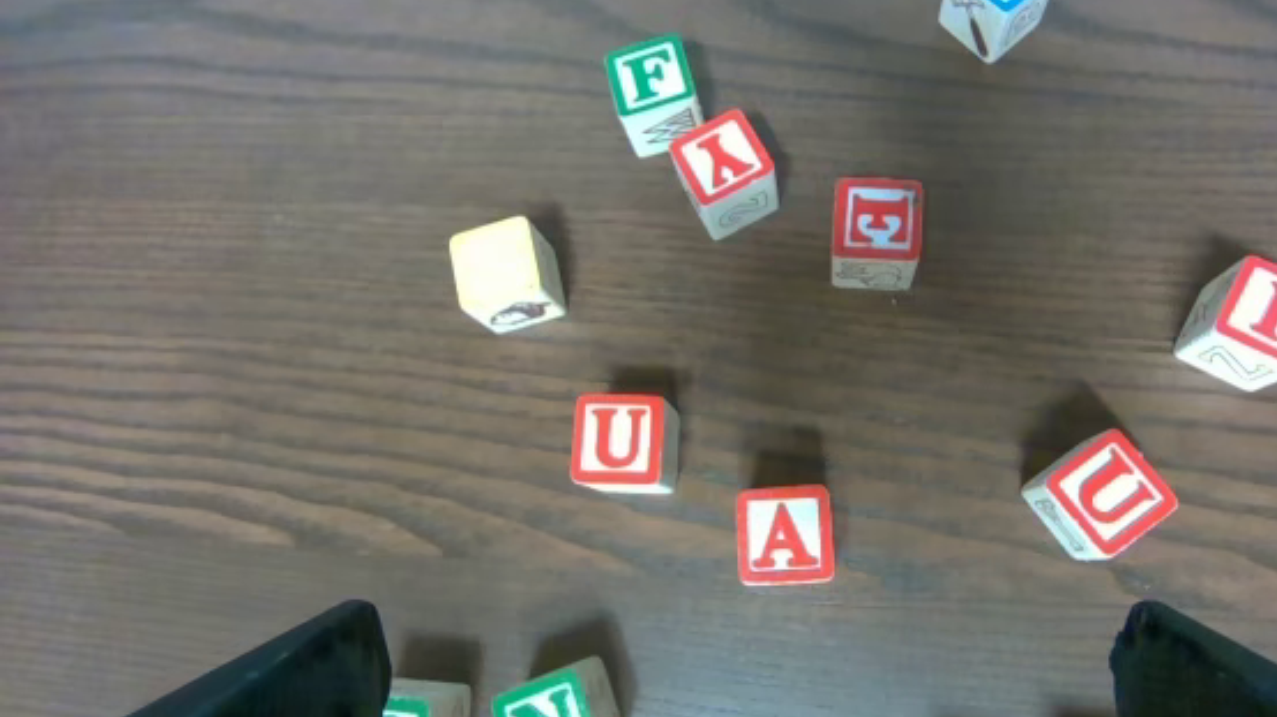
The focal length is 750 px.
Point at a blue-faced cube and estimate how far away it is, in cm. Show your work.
Pixel: (996, 14)
Endpoints: (941, 14), (1043, 14)
Size in the image = 1043 - 941 = 102 px
Actual size: about 3.9 cm
Distance = focal length * actual size / size in the image = 750 * 3.9 / 102 = 28.7 cm
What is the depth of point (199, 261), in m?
0.320
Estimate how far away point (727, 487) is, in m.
0.274
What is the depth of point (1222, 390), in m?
0.264
